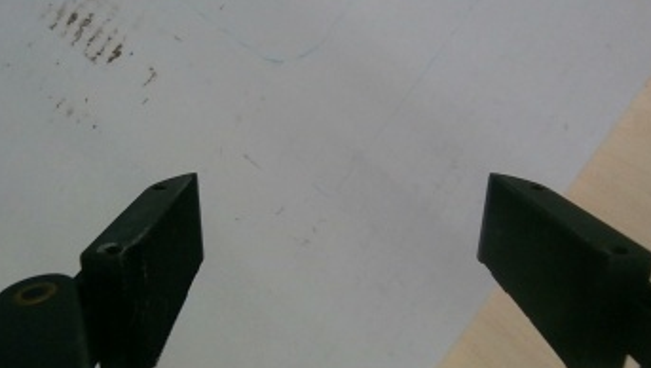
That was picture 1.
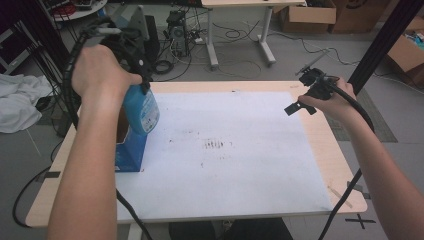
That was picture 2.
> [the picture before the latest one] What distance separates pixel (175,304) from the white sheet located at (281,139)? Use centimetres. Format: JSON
{"estimate_cm": 21.1}
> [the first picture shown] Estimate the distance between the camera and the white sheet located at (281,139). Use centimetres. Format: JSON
{"estimate_cm": 28.8}
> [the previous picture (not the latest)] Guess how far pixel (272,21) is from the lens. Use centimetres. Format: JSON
{"estimate_cm": 29.6}
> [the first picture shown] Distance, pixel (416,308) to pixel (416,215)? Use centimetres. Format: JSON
{"estimate_cm": 6.1}
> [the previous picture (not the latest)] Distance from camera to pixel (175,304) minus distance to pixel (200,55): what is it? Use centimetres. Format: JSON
{"estimate_cm": -20.9}
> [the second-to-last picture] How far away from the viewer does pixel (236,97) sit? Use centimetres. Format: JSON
{"estimate_cm": 29.1}
